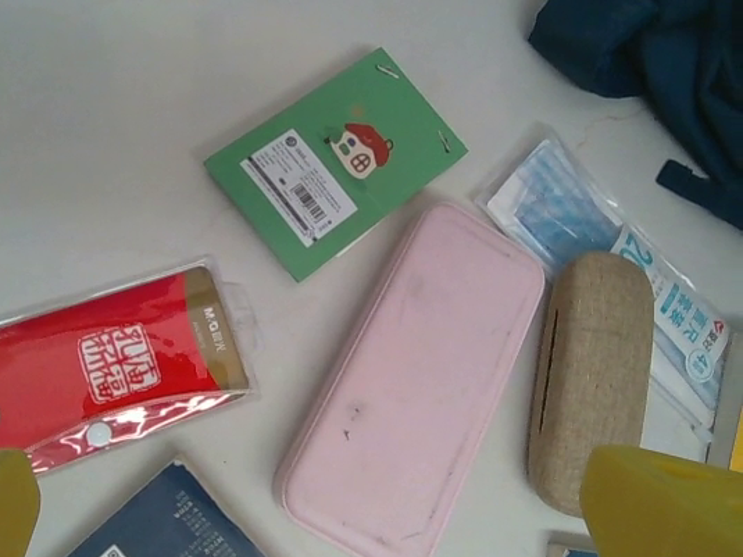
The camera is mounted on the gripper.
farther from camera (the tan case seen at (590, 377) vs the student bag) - The student bag
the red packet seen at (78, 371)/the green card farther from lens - The green card
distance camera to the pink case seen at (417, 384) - 299 millimetres
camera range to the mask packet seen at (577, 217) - 378 millimetres
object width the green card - 89 millimetres
